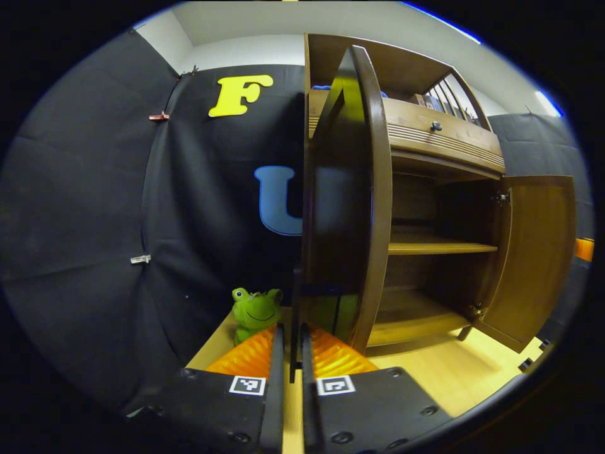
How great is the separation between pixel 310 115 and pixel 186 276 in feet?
2.775

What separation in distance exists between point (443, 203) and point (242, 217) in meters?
0.824

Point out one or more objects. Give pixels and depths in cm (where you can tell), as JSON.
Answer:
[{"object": "green frog toy", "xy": [254, 312], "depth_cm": 47.1}, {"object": "black cloth wall", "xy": [78, 221]}]

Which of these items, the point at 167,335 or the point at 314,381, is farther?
the point at 167,335

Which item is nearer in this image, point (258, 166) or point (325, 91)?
point (325, 91)

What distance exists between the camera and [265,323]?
1.560 feet

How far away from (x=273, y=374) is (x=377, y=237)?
0.295ft

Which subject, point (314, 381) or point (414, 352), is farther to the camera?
point (414, 352)

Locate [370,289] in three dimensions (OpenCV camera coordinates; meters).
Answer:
(0.038, 0.038, 0.102)

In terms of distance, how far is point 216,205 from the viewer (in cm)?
76.9

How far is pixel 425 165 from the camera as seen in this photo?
41.4 centimetres

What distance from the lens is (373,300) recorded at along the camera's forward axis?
103 millimetres

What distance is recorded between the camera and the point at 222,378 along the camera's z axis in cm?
5.6

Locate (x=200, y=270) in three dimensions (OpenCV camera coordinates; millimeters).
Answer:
(-452, 220, 792)

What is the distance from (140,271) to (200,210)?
40.1 cm

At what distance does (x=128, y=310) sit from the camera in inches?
19.78

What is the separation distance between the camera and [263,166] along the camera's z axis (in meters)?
0.766

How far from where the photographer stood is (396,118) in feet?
1.133
